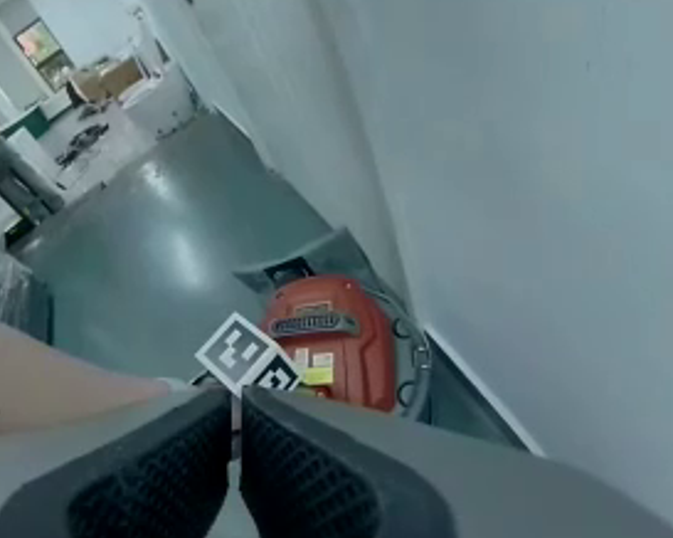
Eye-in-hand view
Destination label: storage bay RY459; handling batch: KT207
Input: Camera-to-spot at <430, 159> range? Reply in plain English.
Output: 18.3 in from the camera.
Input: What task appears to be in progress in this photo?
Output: Possibly reaching for or handling a machine on the floor
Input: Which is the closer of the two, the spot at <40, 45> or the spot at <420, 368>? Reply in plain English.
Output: The nearer one is the spot at <420, 368>.
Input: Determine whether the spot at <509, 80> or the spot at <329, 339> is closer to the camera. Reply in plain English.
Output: I'd say the spot at <509, 80>.
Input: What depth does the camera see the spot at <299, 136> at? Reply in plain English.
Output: I'd say 39.9 in.
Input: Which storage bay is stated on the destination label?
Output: RY459
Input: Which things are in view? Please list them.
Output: Gripper fingers, red machine, patterned marker, hose, wall, floor, window
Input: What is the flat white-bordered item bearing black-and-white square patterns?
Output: A fiducial marker tag
